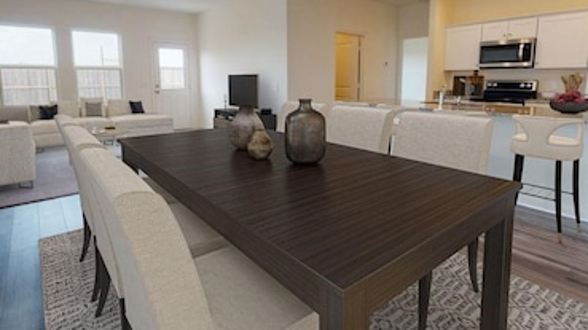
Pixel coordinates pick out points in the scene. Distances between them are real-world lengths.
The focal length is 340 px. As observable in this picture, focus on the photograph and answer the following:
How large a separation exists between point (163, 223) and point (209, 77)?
6.95 metres

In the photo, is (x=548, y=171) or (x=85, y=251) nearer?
(x=85, y=251)

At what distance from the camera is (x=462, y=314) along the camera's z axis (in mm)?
1879

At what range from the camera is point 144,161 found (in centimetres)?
186

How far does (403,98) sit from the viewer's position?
6.96 m

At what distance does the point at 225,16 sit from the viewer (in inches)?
248

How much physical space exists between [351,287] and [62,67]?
23.7ft

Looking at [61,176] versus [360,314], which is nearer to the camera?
[360,314]

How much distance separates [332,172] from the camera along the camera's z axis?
1548 mm

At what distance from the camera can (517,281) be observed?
6.96 ft

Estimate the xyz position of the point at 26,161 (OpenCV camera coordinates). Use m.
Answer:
(-2.87, -0.06, 3.69)

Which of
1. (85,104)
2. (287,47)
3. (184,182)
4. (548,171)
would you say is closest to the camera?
(184,182)

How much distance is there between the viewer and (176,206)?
1.85 meters

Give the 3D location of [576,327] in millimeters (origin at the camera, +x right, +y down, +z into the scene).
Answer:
(1340, 750, 1766)

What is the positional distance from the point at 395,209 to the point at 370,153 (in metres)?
0.78

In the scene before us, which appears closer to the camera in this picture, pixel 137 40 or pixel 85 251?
pixel 85 251

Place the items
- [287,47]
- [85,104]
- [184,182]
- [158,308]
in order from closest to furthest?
1. [158,308]
2. [184,182]
3. [287,47]
4. [85,104]

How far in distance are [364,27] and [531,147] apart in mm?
4219

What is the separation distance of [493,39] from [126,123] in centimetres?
614

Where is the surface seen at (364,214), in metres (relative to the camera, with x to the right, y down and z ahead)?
(0.22, 0.14, 1.11)

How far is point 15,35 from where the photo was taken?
18.5 ft

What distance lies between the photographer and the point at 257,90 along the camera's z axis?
18.8 ft

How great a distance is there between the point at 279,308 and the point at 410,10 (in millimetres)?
6696
